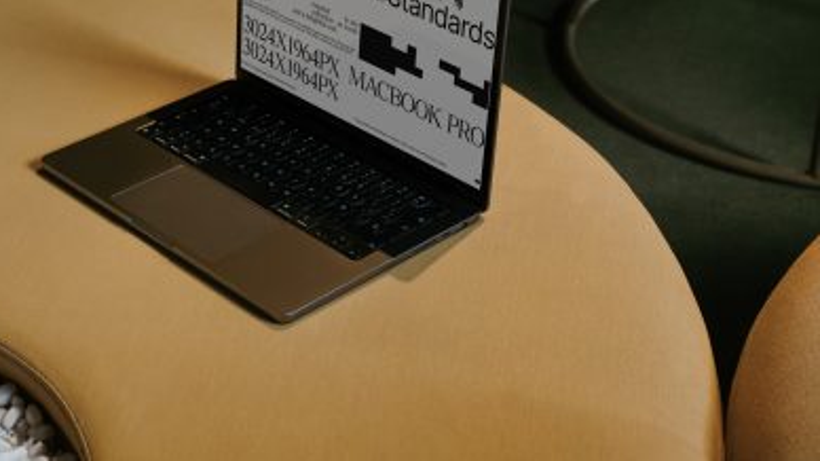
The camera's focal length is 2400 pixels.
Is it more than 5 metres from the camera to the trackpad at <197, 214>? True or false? false
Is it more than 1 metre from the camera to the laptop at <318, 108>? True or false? true
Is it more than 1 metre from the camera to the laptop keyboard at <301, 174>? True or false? true
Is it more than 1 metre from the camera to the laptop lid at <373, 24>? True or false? true
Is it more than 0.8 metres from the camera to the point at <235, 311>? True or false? true
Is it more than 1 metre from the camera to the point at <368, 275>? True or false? true
